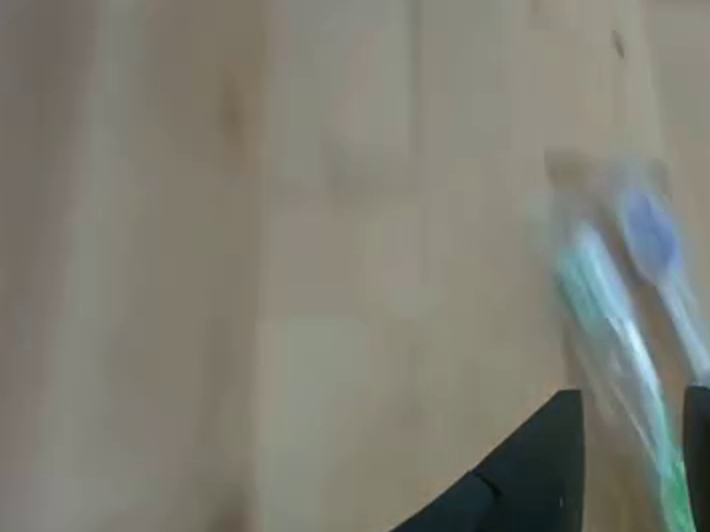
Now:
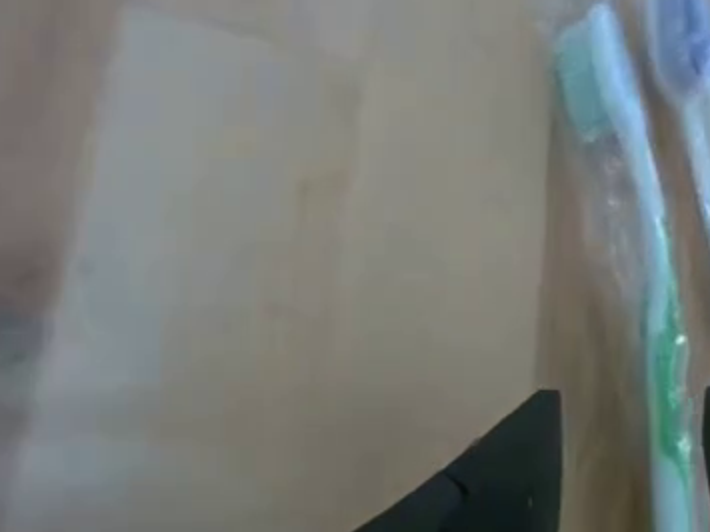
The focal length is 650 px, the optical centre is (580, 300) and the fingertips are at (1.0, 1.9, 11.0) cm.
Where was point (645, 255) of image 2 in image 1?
[646, 414]
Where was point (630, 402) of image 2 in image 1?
[655, 530]
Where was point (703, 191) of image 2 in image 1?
[687, 346]
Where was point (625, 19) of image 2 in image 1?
[604, 228]
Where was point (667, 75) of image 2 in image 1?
[644, 264]
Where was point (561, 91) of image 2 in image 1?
[565, 301]
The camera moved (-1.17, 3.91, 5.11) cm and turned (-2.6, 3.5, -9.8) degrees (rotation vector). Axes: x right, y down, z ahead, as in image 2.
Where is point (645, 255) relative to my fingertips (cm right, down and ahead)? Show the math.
In image 1: (646, 414)
Lens distortion: small
Corrected for the turn = (646, 414) rotated by (2.6, -3.5, 9.8) degrees = (588, 390)
Shift in y = 390 - 255 = 135 px
Pixels from centre = 390 - 300 = 90 px
Depth = (focal length * move down - pixels from centre * move ahead) / shift = (650 * 3.91 - 90 * 5.11) / 135 = (2541.5 - 459.9) / 135 = 2081.6 / 135 = 15.4 cm
Right of the camera = (x - centre x) * depth / focal length = (645 - 580) * 15.4 / 650 = 1.5 cm
Down from the camera = (y - centre y) * depth / focal length = (255 - 300) * 15.4 / 650 = -1.1 cm
Offset = (right, down, depth) - fingertips = (1.5, -1.1, 15.4) - (1.0, 1.9, 11.0) = (0.5, -3.0, 4.4) cm
Between the fingers? no
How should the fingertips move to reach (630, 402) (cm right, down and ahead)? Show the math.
In image 1: (655, 530)
Lens distortion: small
Corrected for the turn = (655, 530) rotated by (2.6, -3.5, 9.8) degrees = (577, 503)
Shift in y = 503 - 402 = 101 px
Pixels from centre = 503 - 300 = 203 px
Depth = (focal length * move down - pixels from centre * move ahead) / shift = (650 * 3.91 - 203 * 5.11) / 101 = (2541.5 - 1037.33) / 101 = 1504.17 / 101 = 14.9 cm
Right of the camera = (x - centre x) * depth / focal length = (630 - 580) * 14.9 / 650 = 1.1 cm
Down from the camera = (y - centre y) * depth / focal length = (402 - 300) * 14.9 / 650 = 2.3 cm
Offset = (right, down, depth) - fingertips = (1.1, 2.3, 14.9) - (1.0, 1.9, 11.0) = (0.1, 0.4, 3.9) cm
Between the fingers? no
